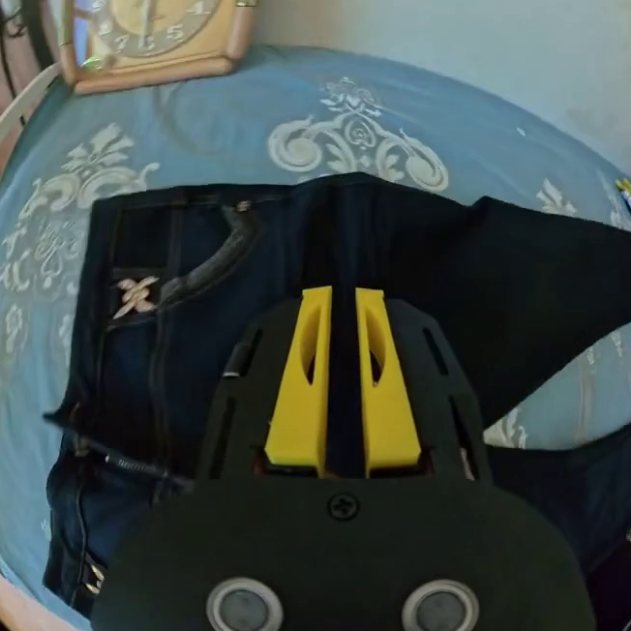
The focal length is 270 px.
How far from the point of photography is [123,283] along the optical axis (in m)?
0.204

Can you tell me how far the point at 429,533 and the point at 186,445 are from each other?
182 mm

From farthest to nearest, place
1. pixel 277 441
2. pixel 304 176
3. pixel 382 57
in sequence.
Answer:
pixel 382 57, pixel 304 176, pixel 277 441

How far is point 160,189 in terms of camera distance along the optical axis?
22.4 centimetres

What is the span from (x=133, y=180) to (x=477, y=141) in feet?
1.547

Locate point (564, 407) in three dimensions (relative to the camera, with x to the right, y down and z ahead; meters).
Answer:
(0.287, 0.115, 0.222)

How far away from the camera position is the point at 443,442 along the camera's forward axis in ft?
0.202

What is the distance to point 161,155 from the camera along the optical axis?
25.2cm

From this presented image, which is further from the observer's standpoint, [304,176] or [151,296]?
[304,176]

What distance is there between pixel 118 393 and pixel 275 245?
0.578 feet

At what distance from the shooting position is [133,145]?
25.2cm

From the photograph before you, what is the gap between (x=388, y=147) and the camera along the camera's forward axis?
287mm

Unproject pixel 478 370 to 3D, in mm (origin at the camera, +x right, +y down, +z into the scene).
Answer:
(149, 52, 220)

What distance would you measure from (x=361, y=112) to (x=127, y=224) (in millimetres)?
314

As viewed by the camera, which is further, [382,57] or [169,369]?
[382,57]

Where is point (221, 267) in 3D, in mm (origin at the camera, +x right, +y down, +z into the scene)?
(-78, -39, 215)

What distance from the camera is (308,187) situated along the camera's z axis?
0.248m

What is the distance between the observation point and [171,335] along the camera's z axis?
19.8 cm

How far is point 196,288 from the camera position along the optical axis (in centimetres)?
21.0

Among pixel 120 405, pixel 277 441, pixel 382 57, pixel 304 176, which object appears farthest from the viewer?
pixel 382 57

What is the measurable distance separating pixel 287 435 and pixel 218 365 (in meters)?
0.143

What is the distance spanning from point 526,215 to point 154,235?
434 millimetres

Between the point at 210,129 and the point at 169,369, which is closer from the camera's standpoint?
the point at 169,369
